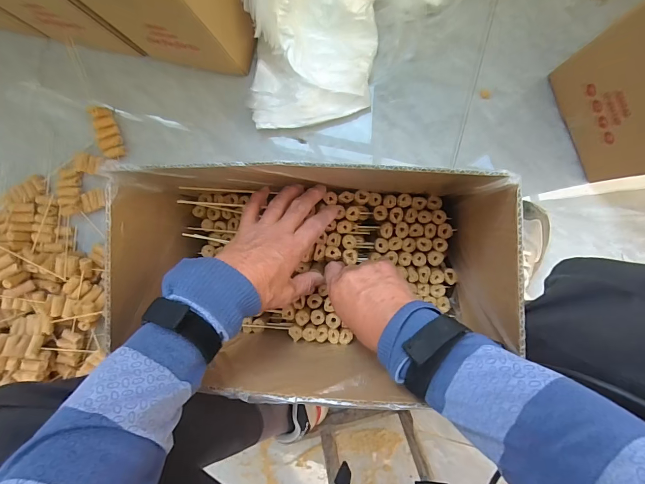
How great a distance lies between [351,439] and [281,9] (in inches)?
29.44

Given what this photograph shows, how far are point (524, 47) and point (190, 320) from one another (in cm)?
65.3

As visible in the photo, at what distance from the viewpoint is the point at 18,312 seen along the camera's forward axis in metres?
0.680

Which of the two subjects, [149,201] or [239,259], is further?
[149,201]

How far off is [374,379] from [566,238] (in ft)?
1.496

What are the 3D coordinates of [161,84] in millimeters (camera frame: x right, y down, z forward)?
(-307, -302, 681)

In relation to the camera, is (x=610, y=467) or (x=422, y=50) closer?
(x=610, y=467)

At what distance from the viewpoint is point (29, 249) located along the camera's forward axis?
0.695m

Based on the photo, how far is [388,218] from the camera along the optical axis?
1.530 ft

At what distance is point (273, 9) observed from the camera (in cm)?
54.8

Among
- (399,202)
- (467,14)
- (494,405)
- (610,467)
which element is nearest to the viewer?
(610,467)

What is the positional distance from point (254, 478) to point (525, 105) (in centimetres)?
83.5

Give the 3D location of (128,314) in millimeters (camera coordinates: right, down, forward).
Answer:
(-199, 74, 365)

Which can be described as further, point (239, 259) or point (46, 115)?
point (46, 115)

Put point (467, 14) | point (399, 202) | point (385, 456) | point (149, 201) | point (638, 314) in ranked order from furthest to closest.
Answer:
point (385, 456) → point (467, 14) → point (399, 202) → point (149, 201) → point (638, 314)

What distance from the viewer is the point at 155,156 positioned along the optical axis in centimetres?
66.2

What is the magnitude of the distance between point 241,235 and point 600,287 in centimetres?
38.0

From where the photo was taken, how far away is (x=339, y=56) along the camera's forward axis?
585mm

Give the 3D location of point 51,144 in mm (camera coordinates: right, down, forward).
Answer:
(-540, -195, 710)

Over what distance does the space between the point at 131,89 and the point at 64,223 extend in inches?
11.40

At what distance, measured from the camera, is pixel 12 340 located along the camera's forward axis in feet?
2.132

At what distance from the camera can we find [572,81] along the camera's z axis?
52.1 centimetres

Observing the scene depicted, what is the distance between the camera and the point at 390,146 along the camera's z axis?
641 mm
